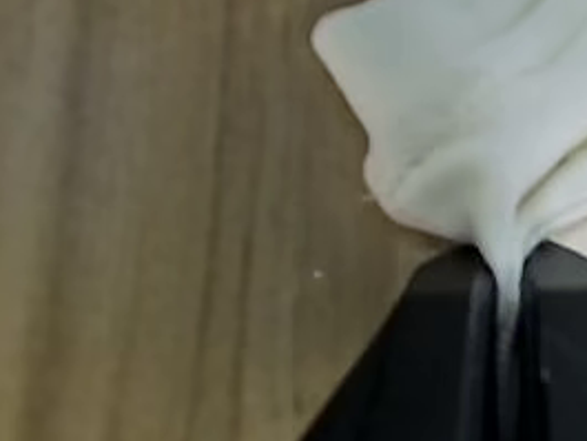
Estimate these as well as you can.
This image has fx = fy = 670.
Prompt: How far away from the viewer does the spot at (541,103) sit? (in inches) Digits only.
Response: 3.8

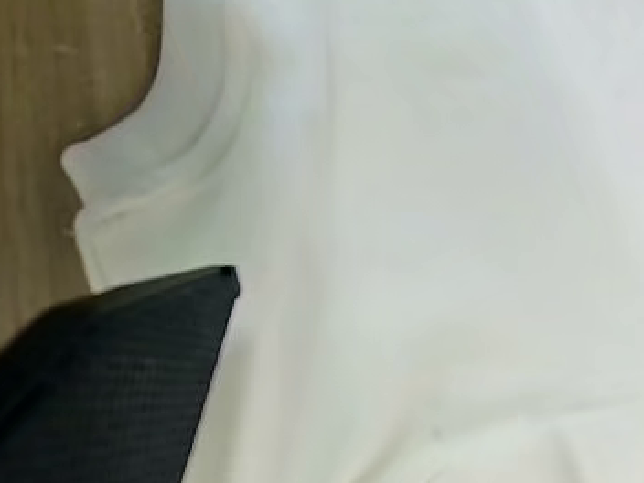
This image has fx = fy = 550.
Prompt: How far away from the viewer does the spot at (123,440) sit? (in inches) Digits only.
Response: 3.0

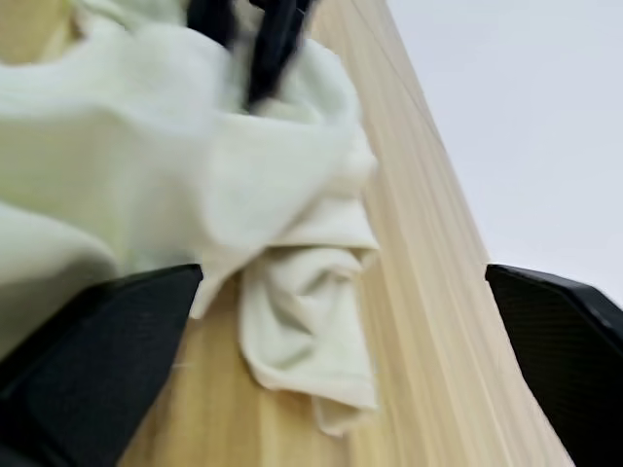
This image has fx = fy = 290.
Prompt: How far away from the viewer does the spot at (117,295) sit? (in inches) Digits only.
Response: 2.5

